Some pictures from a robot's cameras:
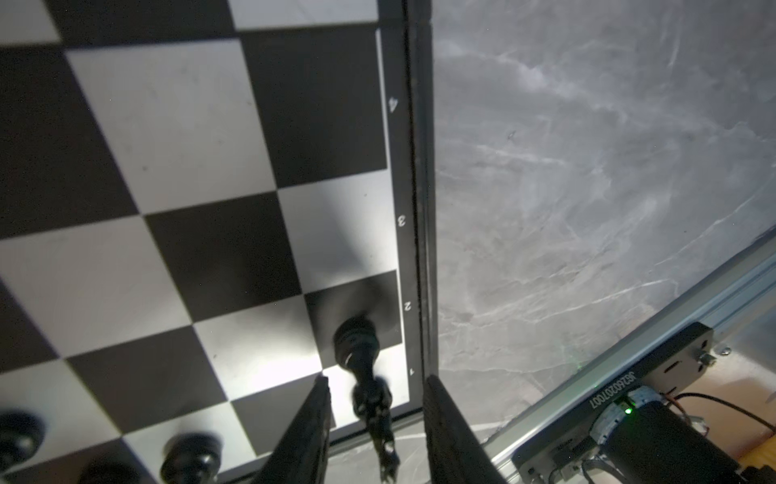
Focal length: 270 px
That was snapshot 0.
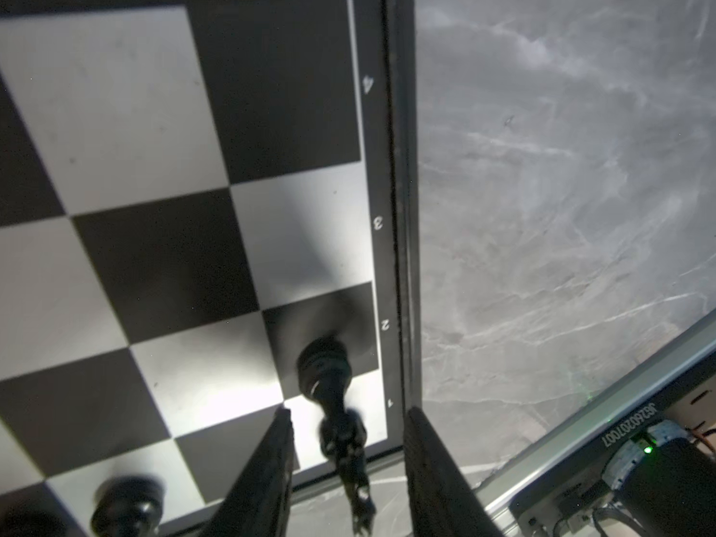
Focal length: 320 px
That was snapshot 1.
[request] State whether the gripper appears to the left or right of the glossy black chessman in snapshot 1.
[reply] right
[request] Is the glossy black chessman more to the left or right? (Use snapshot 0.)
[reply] left
